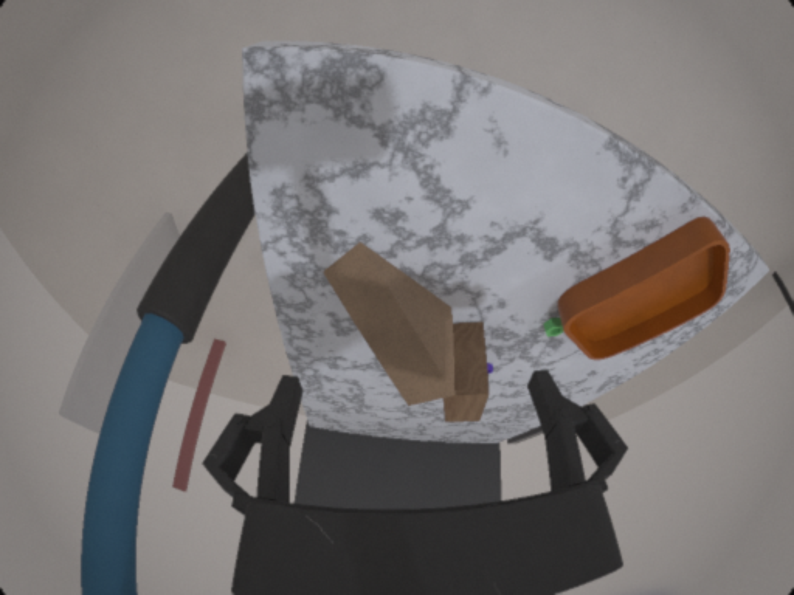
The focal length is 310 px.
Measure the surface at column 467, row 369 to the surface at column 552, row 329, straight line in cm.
9.6
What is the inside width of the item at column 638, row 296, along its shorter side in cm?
11.5
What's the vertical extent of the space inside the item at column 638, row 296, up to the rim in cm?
2.2
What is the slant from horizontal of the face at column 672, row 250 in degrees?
90
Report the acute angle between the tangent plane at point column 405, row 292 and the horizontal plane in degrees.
90
